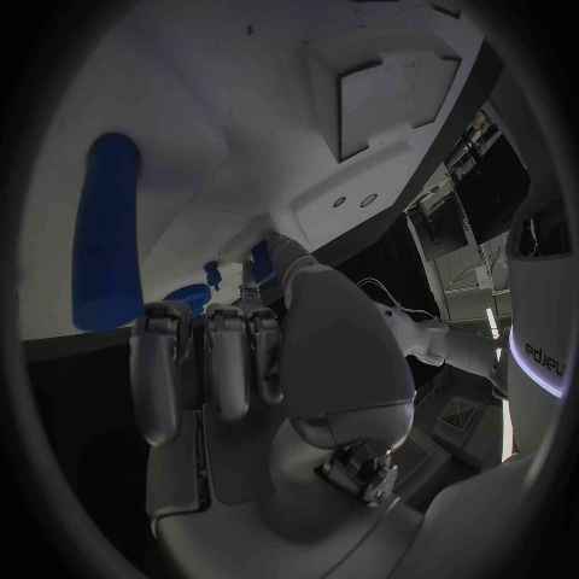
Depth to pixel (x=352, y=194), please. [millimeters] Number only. 135
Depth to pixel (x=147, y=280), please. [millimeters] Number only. 103
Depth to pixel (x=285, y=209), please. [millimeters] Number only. 125
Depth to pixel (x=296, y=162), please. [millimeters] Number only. 85
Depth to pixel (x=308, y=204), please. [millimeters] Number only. 123
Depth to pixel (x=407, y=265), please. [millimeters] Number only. 1091
